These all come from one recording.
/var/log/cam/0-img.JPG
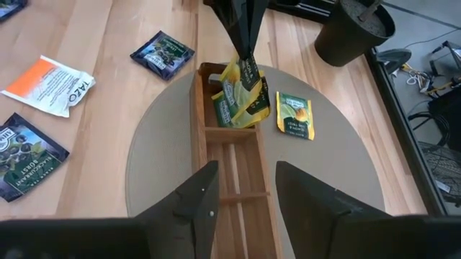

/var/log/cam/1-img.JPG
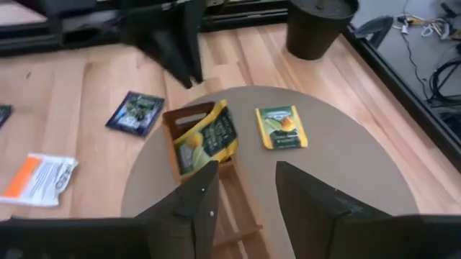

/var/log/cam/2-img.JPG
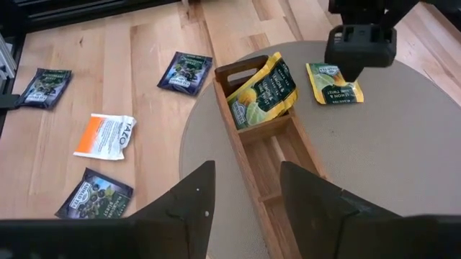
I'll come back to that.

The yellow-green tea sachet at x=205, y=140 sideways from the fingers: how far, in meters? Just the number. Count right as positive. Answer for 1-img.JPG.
-0.039
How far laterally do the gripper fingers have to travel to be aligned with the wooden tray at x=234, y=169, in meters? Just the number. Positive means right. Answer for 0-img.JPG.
-0.003
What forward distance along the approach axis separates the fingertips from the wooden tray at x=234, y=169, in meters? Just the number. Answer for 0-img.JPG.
0.170
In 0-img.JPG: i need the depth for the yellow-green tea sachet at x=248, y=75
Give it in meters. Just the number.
0.250
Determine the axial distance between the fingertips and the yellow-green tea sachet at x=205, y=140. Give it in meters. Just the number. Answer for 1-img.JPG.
0.169
